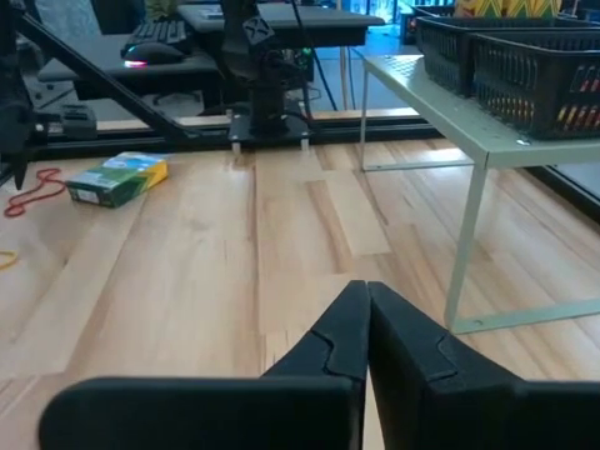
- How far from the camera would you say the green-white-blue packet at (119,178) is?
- 49.4 centimeters
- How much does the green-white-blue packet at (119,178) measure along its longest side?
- 11.6 centimeters
